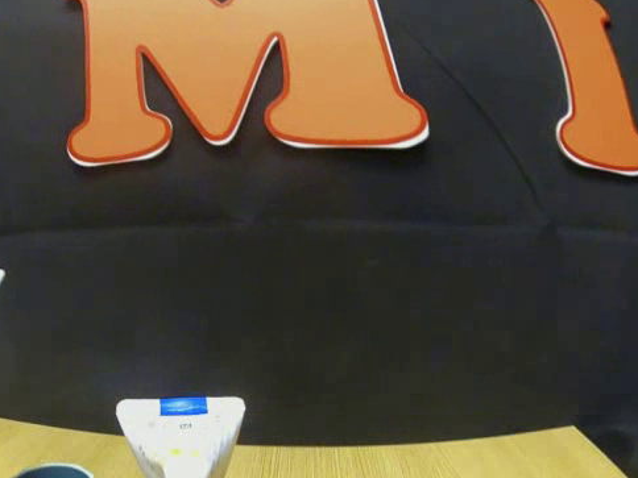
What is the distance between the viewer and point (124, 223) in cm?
38.8

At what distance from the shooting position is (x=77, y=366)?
16.02 inches

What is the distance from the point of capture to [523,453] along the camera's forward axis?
39.7cm

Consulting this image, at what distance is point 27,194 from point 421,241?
1.348ft

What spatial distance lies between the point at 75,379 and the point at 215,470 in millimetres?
392

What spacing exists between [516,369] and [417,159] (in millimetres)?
264

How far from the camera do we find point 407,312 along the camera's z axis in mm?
401

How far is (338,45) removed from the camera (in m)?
0.363

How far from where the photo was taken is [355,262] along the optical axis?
393mm

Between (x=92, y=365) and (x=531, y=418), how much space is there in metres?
0.532

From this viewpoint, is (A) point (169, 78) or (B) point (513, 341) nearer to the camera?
(A) point (169, 78)

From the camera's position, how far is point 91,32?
0.359m

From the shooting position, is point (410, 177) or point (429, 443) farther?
point (429, 443)

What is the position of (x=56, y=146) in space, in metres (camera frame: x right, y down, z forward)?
(-0.263, -0.123, 0.377)

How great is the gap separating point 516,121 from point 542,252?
0.142m

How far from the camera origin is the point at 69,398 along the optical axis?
41.2 cm

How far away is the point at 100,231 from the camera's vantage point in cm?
38.9

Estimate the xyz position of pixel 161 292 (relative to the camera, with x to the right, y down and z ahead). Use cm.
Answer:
(-15.5, 6.0, 39.8)

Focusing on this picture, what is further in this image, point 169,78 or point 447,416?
point 447,416

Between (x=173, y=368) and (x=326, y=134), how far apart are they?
1.007 ft

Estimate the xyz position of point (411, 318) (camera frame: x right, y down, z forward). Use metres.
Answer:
(0.093, 0.081, 0.401)
